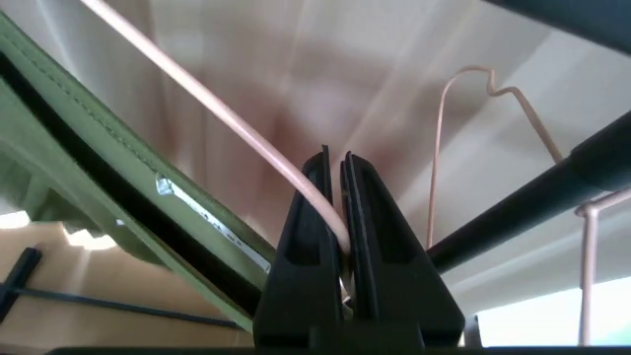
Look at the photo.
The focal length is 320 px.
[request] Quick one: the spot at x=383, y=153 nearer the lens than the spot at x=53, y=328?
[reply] yep
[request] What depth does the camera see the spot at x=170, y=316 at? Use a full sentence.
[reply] Looking through the camera, the spot at x=170, y=316 is about 917 millimetres away.
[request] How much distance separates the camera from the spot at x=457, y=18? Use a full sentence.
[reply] Measured from the camera, the spot at x=457, y=18 is 348 millimetres away.
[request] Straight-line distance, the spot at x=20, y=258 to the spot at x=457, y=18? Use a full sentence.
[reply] From the spot at x=20, y=258 to the spot at x=457, y=18 it is 1164 millimetres.
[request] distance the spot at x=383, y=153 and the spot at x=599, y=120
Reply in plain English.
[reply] Straight-line distance, the spot at x=383, y=153 to the spot at x=599, y=120: 324 millimetres.
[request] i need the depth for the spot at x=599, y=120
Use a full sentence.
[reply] The camera is separated from the spot at x=599, y=120 by 476 millimetres.
